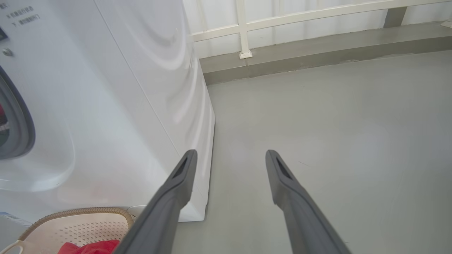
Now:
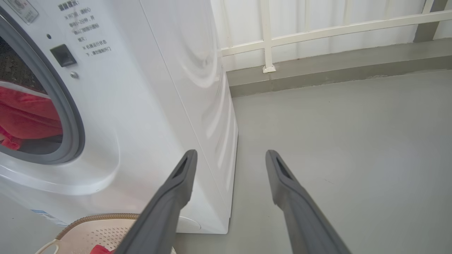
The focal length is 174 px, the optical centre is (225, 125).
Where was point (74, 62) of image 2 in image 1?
[4, 37]
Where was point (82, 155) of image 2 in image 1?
[34, 148]
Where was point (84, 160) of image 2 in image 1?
[36, 154]
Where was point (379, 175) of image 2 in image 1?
[348, 155]
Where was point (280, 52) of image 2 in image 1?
[257, 37]
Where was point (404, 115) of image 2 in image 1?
[372, 97]
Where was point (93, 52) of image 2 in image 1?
[20, 21]
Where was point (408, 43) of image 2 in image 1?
[378, 29]
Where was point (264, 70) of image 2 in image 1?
[240, 56]
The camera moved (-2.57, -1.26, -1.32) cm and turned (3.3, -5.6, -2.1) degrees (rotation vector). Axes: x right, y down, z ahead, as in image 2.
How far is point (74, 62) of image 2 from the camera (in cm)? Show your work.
In image 1: (4, 37)
Lens distortion: too large to triangulate
Depth by eye ≈ 19.6 cm
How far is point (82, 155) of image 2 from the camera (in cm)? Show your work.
In image 1: (34, 148)
Lens distortion: too large to triangulate
Depth by eye ≈ 31.2 cm
